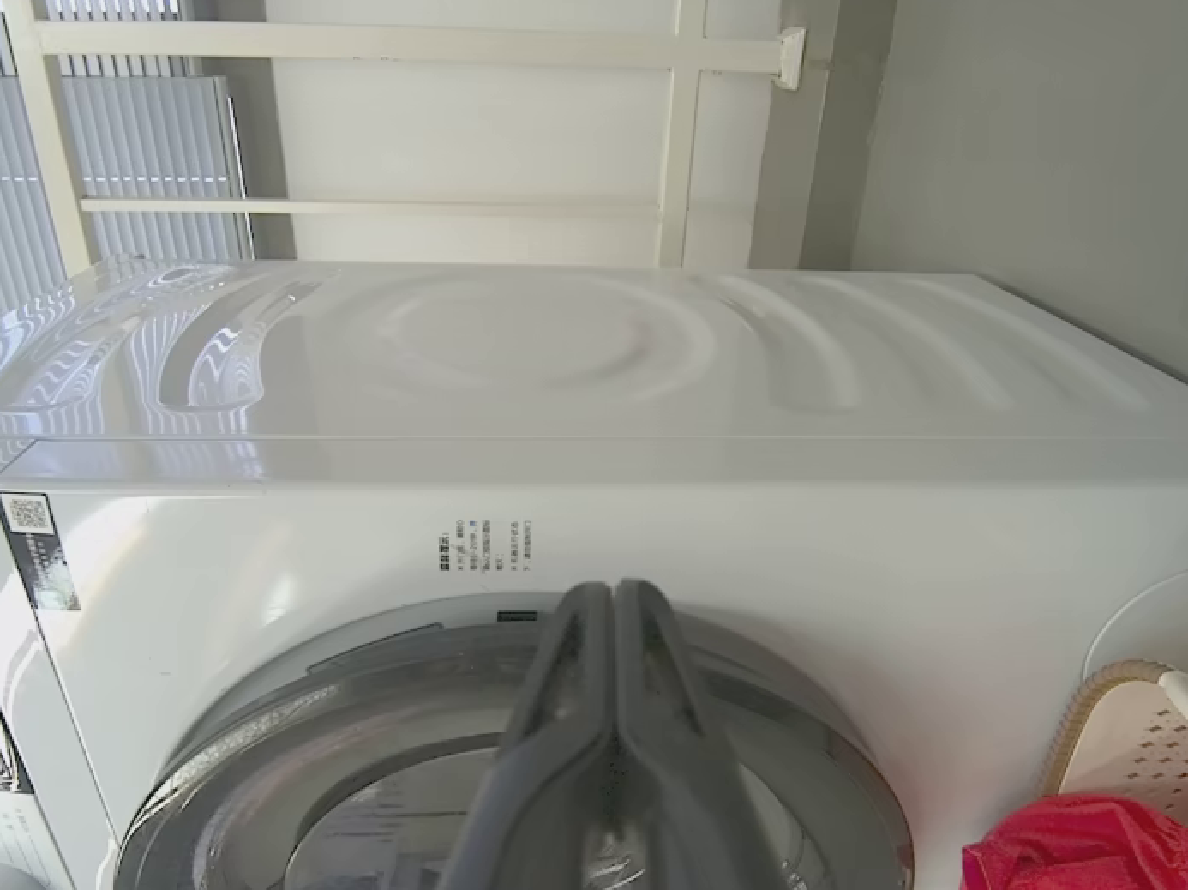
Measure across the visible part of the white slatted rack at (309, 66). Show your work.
Physical size ≈ 88.2 cm
Edges: (16, 66), (799, 66)
Size in the image = 799 - 16 = 783 px
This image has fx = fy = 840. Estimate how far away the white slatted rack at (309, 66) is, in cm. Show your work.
Depth = focal length * physical size / size in the image = 840 * 88.2 / 783 = 94.6 cm
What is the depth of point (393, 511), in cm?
37.3
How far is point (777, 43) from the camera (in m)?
1.025
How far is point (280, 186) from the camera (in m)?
1.073
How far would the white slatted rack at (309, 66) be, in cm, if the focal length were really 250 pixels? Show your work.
Depth = focal length * physical size / size in the image = 250 * 88.2 / 783 = 28.2 cm
